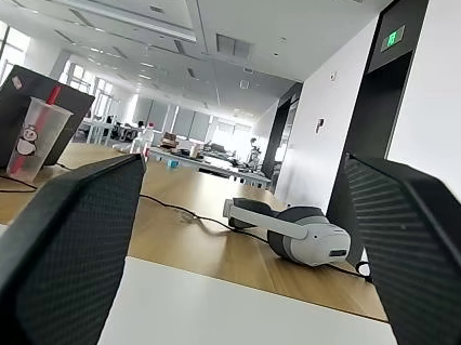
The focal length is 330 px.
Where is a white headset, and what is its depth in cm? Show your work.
Position in the image: (294, 238)
Opposite edges: (283, 258), (289, 207)
Apparent size = √((289 − 283)² + (258 − 207)²) = 51 px
Actual size ≈ 9.7 cm
Distance = focal length × actual size ÷ apparent size = 330 × 9.7 ÷ 51 = 62.8 cm
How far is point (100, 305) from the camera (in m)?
0.08
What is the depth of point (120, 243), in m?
0.09
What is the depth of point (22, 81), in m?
0.66
